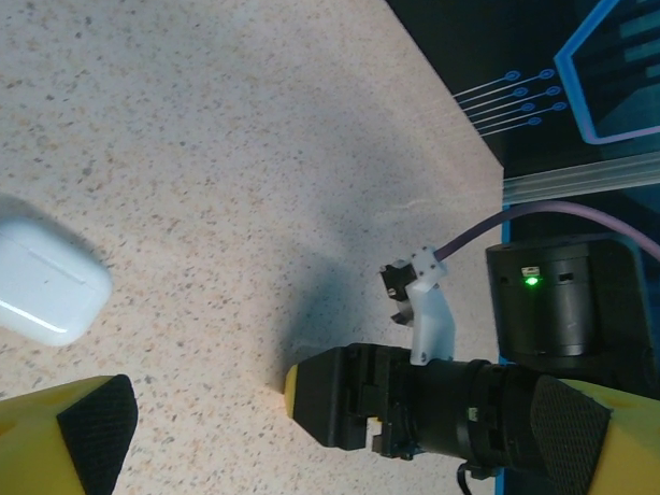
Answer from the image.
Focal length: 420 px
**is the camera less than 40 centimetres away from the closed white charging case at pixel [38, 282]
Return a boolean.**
True

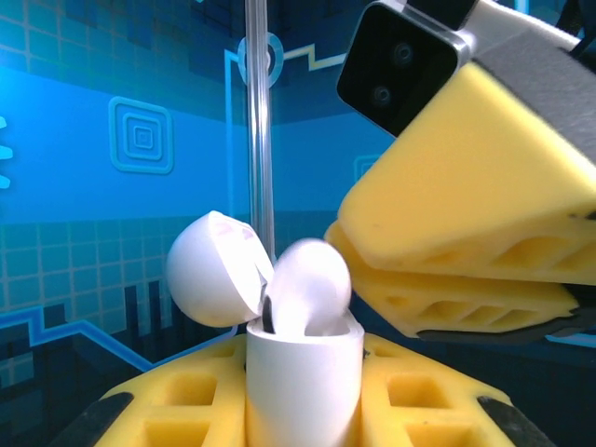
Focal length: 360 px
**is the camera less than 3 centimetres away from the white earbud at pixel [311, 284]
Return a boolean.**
False

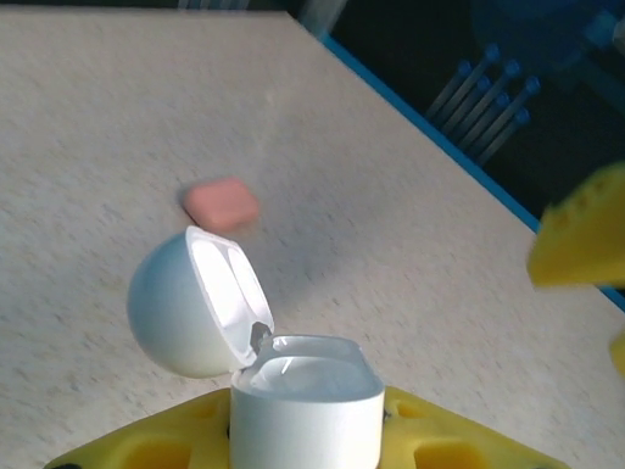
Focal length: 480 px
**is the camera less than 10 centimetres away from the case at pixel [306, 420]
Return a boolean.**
True

